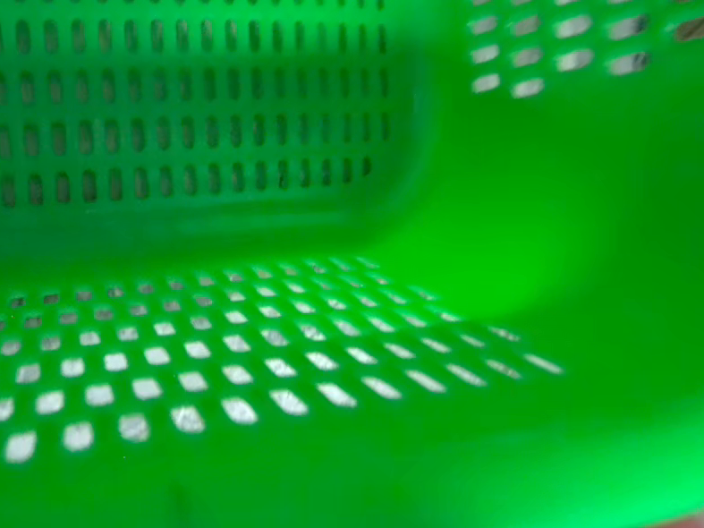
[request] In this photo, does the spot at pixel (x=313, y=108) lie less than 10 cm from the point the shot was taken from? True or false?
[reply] false
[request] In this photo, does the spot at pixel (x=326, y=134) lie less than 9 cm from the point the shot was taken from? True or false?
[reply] false
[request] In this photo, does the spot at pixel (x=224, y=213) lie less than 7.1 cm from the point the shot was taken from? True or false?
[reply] false
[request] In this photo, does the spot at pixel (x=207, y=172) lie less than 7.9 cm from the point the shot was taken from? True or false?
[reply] false
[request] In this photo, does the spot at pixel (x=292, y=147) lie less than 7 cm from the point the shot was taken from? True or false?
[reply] false
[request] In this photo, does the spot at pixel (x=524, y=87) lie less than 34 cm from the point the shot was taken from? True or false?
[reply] true
